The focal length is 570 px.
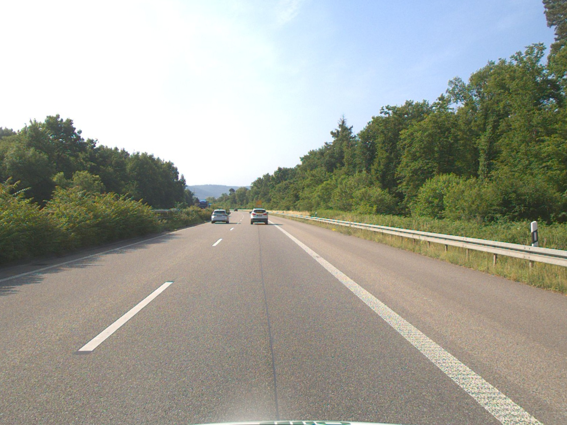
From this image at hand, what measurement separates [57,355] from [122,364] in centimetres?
76

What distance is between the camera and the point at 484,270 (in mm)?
14777

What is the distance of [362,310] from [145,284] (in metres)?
4.86

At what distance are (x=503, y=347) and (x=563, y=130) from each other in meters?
48.7

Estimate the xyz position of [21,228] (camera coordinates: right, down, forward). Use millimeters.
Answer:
(-7023, 400, 15232)

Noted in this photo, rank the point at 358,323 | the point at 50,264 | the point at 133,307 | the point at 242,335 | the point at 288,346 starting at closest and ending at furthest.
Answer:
the point at 288,346
the point at 242,335
the point at 358,323
the point at 133,307
the point at 50,264

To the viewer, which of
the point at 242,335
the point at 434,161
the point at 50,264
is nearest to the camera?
the point at 242,335

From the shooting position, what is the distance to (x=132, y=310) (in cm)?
865

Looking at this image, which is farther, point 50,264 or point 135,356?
point 50,264

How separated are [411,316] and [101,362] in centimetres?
465

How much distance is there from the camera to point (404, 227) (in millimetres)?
29029

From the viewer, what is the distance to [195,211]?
6322 cm

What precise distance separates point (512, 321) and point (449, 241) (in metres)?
10.9

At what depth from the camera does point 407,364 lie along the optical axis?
584 cm

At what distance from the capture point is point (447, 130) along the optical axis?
225ft

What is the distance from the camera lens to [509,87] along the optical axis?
54742 mm

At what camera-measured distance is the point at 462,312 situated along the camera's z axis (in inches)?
349

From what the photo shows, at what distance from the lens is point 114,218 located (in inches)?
989

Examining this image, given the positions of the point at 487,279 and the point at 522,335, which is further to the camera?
the point at 487,279

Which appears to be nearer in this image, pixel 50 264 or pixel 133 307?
pixel 133 307

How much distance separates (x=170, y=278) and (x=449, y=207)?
32.1m

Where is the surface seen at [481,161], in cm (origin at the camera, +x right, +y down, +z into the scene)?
(2609, -647, 7603)

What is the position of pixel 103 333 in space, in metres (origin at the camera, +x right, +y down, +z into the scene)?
(-2.20, 1.41, 6.95)
